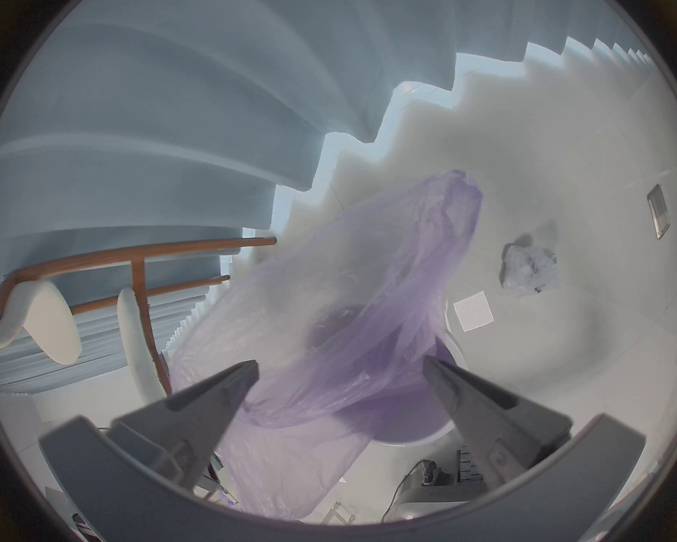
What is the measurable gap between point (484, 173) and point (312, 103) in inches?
14.63

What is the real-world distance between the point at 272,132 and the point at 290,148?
0.197 feet

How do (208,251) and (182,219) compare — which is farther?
(208,251)

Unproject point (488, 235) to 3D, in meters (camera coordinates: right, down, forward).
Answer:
(0.304, -0.072, 0.318)

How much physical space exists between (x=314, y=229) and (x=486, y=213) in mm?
426

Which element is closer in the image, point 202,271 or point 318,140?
point 318,140

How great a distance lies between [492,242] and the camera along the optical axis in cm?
31.5

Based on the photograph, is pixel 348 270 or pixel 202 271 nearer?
pixel 348 270

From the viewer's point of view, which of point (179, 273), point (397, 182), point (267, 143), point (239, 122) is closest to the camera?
point (239, 122)

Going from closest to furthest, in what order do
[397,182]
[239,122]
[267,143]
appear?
[239,122]
[267,143]
[397,182]

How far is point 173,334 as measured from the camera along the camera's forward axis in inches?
53.67

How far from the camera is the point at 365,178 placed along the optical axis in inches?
17.30

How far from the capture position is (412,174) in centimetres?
38.3

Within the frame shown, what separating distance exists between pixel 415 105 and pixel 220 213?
1.816 feet

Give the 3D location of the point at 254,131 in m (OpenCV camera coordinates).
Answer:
(-0.151, -0.247, 0.275)

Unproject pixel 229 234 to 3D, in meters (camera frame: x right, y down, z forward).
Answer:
(-0.332, -0.110, 0.525)

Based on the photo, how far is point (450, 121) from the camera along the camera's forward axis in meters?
0.32

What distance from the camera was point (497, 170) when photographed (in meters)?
0.29

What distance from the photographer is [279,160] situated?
0.35 metres

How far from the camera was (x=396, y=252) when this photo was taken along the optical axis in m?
0.42

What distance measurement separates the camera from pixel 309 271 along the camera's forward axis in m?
0.55

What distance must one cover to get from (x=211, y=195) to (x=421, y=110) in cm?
54.0

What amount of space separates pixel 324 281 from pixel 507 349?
48.1 centimetres
